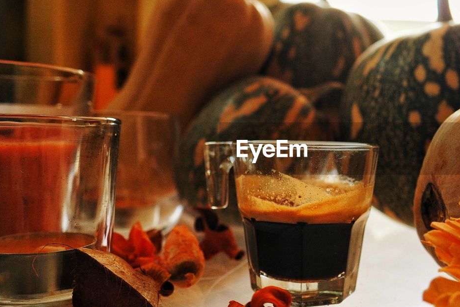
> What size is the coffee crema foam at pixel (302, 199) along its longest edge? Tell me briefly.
Best guess, 6.2 cm.
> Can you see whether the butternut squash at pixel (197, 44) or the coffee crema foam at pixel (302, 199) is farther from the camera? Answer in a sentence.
I think the butternut squash.
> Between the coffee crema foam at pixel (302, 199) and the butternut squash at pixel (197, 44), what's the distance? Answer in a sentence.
My estimate is 30.3 cm.
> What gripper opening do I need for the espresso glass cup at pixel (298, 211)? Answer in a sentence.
My estimate is 8.5 cm.
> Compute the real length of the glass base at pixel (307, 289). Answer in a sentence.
I'd put the glass base at pixel (307, 289) at 4.8 cm.
